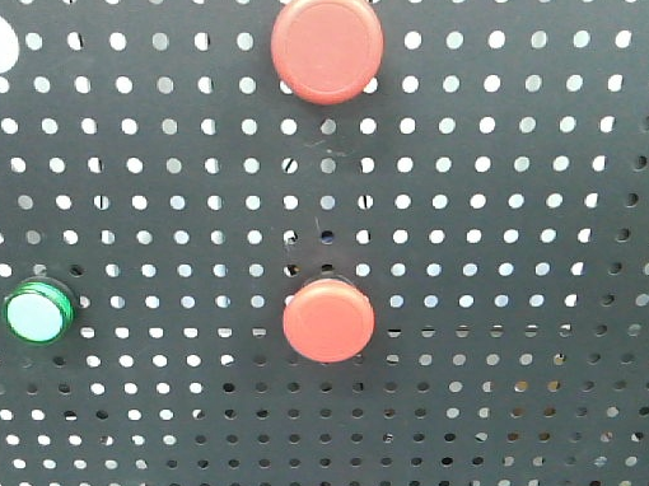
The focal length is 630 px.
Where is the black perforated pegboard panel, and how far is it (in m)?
(152, 157), 0.255 m
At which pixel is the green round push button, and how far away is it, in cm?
(37, 312), 27.3 cm
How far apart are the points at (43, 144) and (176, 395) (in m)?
0.13
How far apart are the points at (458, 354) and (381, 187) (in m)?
0.09
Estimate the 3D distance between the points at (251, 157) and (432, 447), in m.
0.17
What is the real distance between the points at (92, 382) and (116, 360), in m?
0.02
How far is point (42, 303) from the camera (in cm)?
27.2
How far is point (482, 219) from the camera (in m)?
0.27
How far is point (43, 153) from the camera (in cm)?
25.6
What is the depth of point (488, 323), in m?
0.29
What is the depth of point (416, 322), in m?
0.29
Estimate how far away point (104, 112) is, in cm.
24.9
